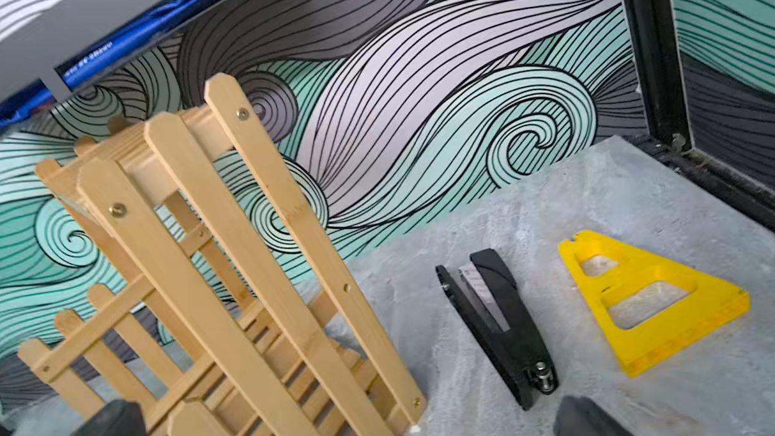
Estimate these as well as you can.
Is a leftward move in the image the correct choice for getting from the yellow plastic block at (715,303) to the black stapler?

yes

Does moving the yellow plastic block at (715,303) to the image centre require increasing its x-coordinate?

no

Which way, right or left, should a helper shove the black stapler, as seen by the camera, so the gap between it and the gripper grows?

right

